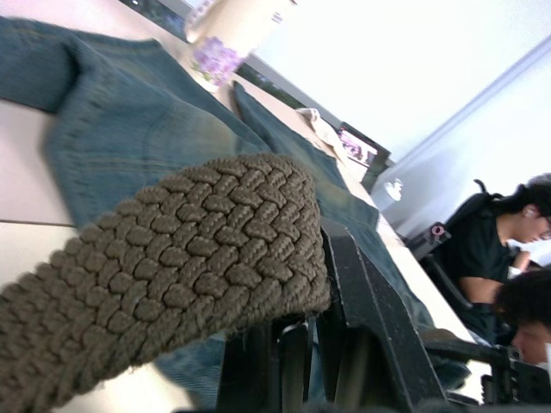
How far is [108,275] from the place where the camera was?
60 millimetres

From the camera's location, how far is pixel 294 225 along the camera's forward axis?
6.4 cm

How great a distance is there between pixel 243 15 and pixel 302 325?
15.52 inches

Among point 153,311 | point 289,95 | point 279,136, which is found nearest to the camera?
point 153,311

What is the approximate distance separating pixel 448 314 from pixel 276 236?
0.794m

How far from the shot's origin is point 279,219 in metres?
0.062

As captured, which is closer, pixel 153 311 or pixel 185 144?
pixel 153 311

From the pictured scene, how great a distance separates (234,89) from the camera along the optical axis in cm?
50.8

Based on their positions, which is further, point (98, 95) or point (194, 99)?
point (194, 99)

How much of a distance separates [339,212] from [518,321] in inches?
27.15

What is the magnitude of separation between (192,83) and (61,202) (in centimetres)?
23.9

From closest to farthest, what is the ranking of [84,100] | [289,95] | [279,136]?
[84,100]
[279,136]
[289,95]

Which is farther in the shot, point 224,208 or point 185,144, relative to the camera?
point 185,144

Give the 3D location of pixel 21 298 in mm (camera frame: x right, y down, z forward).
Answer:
(-51, 19, 67)

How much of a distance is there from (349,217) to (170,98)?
13.22 inches

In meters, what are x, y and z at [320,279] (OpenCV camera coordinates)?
(0.009, 0.014, 0.062)

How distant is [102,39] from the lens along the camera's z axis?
309 mm

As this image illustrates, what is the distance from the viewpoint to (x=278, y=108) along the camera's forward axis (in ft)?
2.142

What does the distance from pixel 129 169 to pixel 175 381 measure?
0.462ft

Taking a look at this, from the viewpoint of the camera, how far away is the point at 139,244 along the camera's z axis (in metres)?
0.061

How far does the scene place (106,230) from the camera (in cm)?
6.5

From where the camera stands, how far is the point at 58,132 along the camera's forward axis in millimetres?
208

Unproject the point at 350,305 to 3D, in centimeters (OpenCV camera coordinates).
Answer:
(1.4, 1.8, 6.1)
